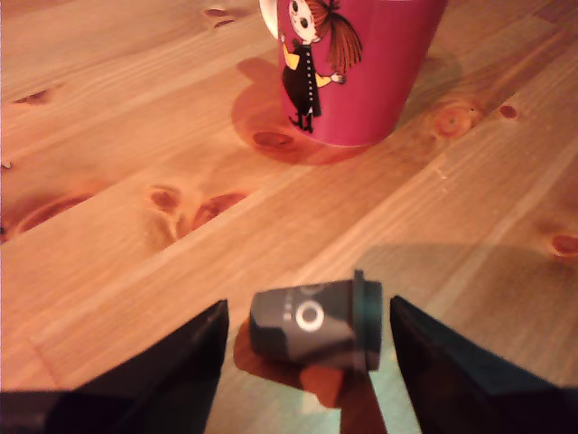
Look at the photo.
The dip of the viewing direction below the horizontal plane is 50°.
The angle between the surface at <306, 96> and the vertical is 6°.
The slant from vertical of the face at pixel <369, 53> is 5°.
